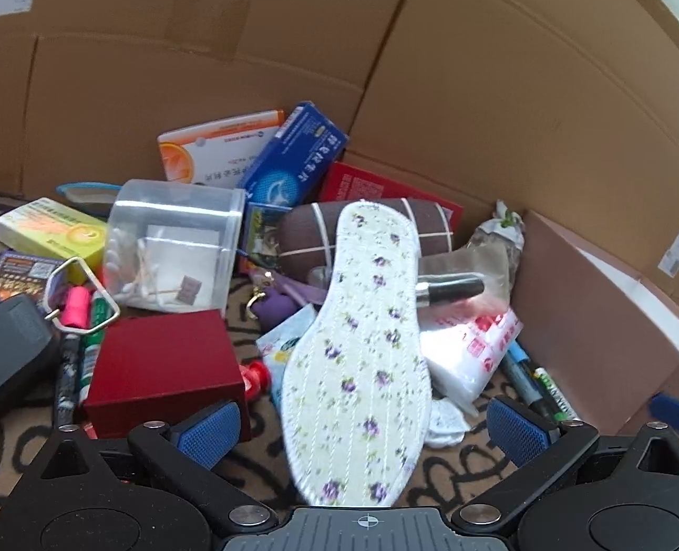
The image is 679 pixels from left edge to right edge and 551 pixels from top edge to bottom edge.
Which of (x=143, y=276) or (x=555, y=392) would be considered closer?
(x=143, y=276)

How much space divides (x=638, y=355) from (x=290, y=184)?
12.98 inches

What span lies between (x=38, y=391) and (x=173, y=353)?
9.1 cm

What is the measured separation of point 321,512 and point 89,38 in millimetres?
402

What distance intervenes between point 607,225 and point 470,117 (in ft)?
0.880

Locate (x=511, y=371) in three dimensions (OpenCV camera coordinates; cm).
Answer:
(15.4, 8.4, 32.1)

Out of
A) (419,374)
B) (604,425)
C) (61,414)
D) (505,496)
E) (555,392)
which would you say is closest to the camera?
(505,496)

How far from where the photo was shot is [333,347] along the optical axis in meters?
0.201

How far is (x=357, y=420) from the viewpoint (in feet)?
0.566

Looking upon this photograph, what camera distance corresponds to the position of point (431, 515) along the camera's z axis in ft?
0.190

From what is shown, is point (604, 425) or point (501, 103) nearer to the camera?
point (604, 425)

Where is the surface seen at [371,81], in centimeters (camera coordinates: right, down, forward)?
(2.8, -18.4, 33.8)

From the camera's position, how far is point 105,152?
0.317m

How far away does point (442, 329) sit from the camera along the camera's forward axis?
0.939 feet

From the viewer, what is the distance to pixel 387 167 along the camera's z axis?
1.255 feet

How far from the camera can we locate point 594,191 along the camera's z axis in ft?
1.384

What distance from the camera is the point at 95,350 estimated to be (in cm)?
18.8
